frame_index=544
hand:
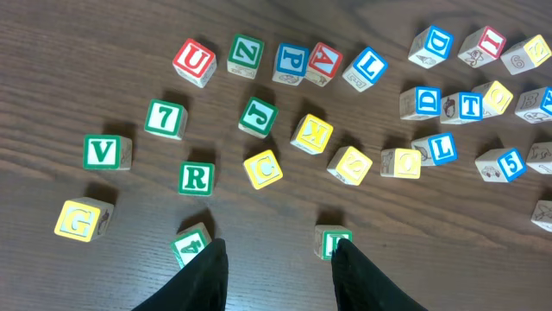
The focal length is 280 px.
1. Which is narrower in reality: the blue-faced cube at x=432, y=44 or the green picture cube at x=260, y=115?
the green picture cube
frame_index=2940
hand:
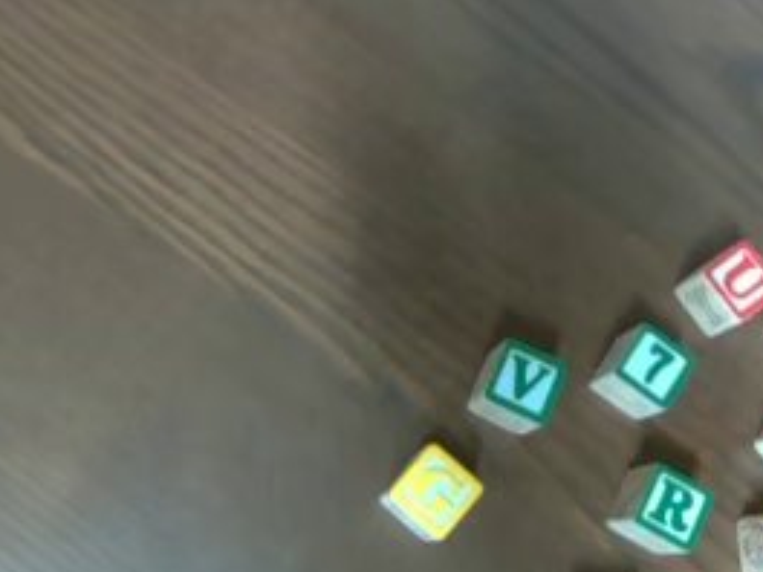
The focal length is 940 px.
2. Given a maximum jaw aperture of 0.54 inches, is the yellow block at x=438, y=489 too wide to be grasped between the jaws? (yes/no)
yes
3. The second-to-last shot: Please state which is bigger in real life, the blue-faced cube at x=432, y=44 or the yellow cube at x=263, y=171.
the blue-faced cube
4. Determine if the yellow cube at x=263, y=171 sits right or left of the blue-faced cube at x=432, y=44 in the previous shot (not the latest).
left
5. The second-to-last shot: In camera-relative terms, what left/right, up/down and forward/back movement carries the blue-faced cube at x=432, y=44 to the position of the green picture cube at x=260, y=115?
left 7.3 inches, then down 3.3 inches, then back 1.4 inches
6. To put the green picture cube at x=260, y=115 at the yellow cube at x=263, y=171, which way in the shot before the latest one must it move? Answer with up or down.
down
